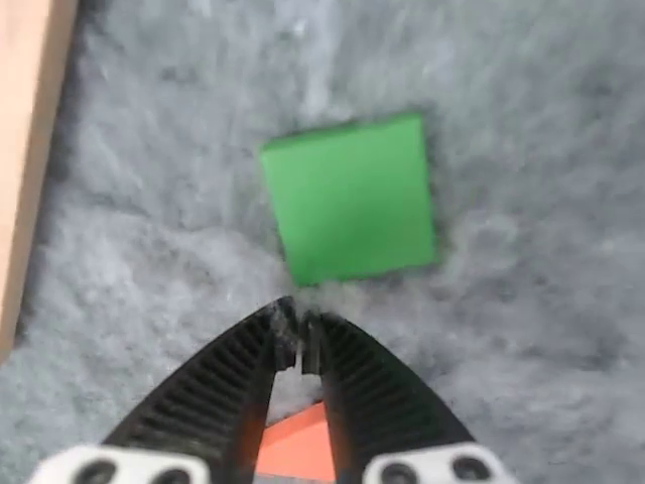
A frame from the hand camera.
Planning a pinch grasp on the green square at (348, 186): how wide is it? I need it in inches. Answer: roughly 1.4 inches
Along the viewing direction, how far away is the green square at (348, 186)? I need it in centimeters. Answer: roughly 10.3 centimeters
